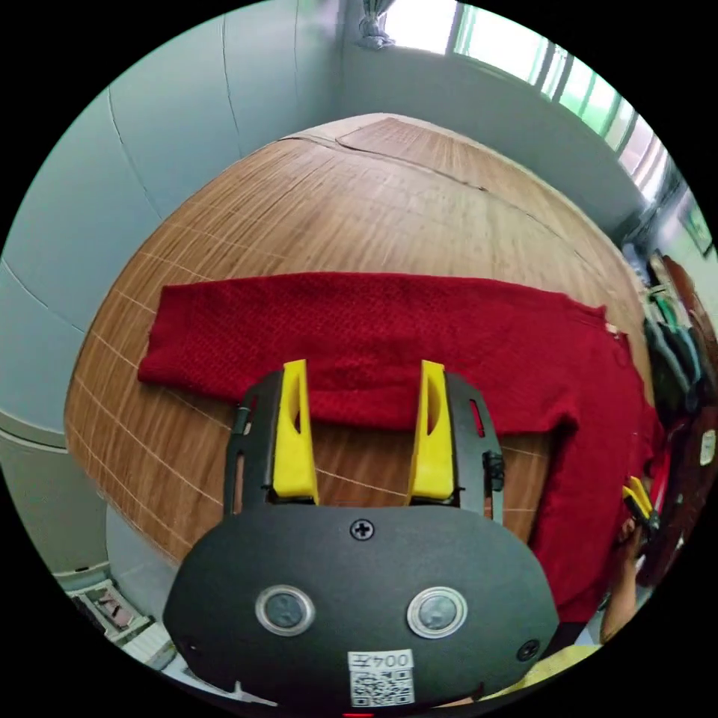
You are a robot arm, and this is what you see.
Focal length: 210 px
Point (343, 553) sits 0.041 m from the camera.
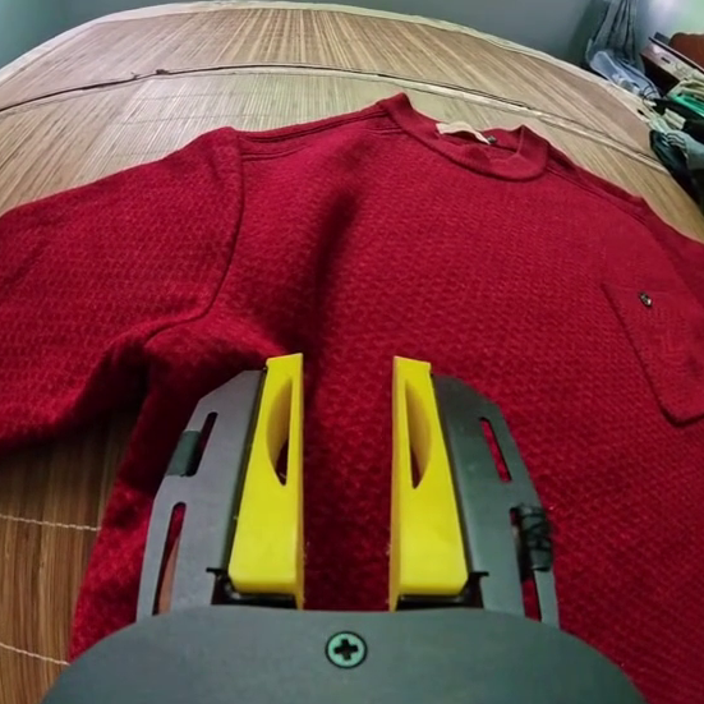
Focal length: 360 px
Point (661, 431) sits 0.196 m from the camera.
